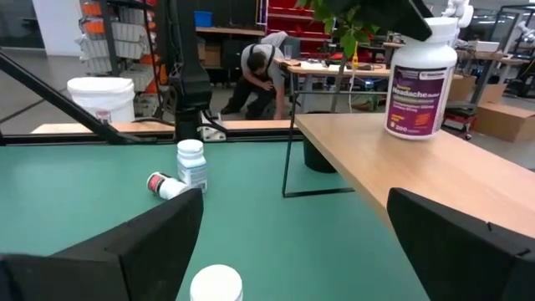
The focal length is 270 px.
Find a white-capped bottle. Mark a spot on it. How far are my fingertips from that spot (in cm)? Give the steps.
Where the fingertips would meet: at (294, 197), depth ≈ 10.9 cm
White-capped bottle: at (190, 149), depth ≈ 41.6 cm
Forward = object depth - fingertip depth = 41.6 - 10.9 = 30.7 cm
Right of the fingertips ≈ -13.1 cm
Down from the fingertips ≈ -2.2 cm
Distance = √(forward² + right² + down²) = √(30.7² + (-13.1)² + (-2.2)²) = 33.5 cm
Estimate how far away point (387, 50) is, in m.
3.347
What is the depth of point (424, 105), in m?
0.307
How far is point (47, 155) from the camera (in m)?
0.505
